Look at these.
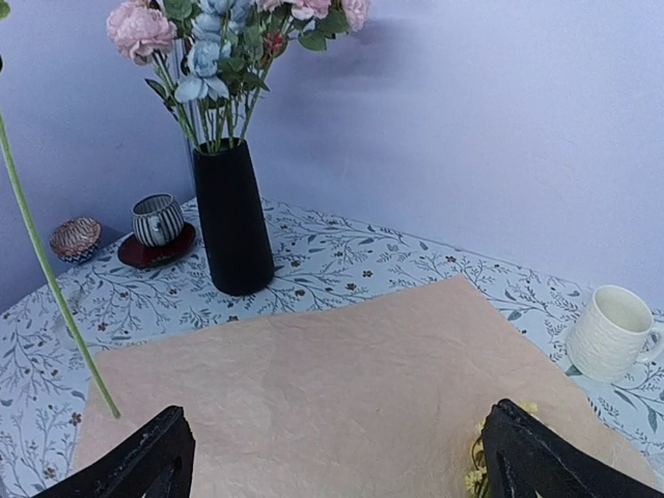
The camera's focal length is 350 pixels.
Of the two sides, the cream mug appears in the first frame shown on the right.
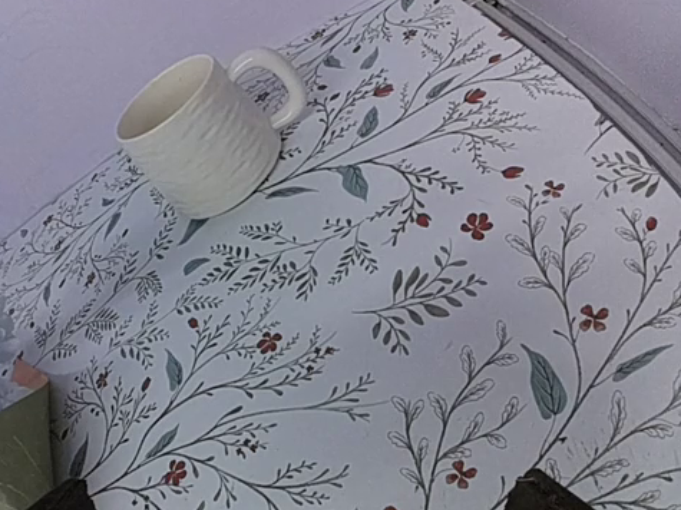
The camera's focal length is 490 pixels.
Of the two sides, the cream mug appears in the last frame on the left.
